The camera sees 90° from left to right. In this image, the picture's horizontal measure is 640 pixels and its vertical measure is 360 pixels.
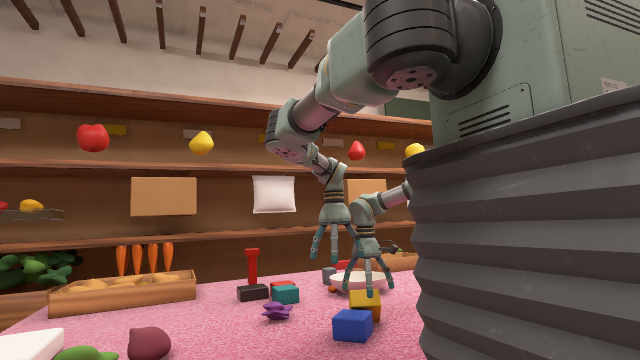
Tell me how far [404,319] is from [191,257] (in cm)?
224.2

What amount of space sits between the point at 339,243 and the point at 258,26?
109.14 inches

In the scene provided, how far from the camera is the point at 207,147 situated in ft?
7.84

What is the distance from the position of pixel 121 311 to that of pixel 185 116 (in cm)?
182.1

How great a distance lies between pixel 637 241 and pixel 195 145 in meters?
2.42

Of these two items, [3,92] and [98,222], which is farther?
[98,222]

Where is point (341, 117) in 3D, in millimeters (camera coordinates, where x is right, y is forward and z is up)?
(192, 2869, 557)

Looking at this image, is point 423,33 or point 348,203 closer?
point 423,33

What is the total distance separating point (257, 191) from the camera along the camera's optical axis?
253.7 centimetres

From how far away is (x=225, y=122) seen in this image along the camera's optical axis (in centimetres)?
292.1

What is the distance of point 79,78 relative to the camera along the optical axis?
3.51 m

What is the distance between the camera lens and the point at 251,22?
3.85m

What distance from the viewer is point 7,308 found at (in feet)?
5.73

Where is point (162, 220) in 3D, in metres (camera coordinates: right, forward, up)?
(-1.327, 2.711, -0.341)

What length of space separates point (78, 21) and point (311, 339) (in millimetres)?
4044

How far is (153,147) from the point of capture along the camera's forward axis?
275.9cm

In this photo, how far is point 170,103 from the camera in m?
2.41

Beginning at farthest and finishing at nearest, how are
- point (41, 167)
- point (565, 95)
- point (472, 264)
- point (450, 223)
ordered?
point (41, 167)
point (450, 223)
point (472, 264)
point (565, 95)

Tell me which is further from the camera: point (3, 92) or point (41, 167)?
point (3, 92)

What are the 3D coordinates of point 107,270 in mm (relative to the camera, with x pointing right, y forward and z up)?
(-1659, 2512, -707)

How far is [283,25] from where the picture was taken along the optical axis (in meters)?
3.95

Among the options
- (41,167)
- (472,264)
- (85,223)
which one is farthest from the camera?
(85,223)

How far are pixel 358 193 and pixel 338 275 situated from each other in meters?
1.32
